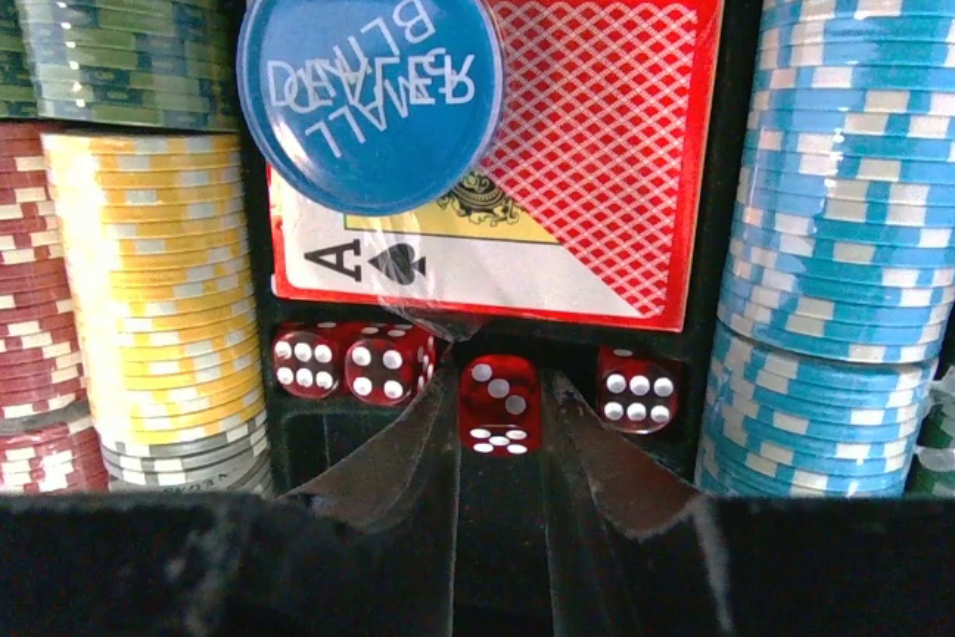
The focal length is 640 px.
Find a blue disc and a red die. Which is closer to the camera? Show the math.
Blue disc: at (370, 55), depth: about 11.6 cm
Red die: at (500, 391), depth: about 14.0 cm
Comparison: 11.6 < 14.0
Answer: blue disc
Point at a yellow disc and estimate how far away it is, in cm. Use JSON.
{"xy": [83, 143], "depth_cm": 12.0}
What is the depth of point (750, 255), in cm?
11.5
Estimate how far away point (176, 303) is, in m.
0.134
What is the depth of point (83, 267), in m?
0.131
